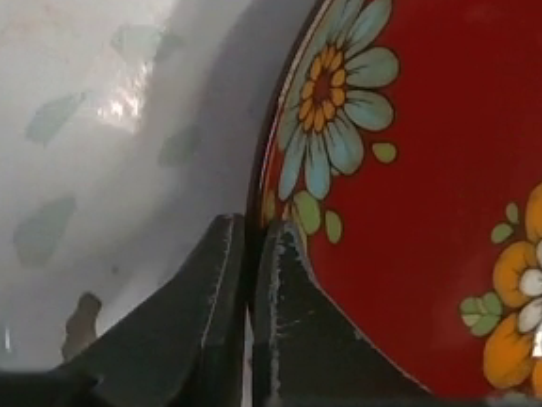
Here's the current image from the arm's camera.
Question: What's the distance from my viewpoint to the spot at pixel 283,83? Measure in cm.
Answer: 14.6

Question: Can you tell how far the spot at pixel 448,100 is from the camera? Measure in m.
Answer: 0.188

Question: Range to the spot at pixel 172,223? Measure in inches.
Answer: 6.8

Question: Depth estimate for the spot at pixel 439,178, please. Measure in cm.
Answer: 19.5

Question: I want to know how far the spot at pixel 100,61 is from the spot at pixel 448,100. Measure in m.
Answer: 0.089

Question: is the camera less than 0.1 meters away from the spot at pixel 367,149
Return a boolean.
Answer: false

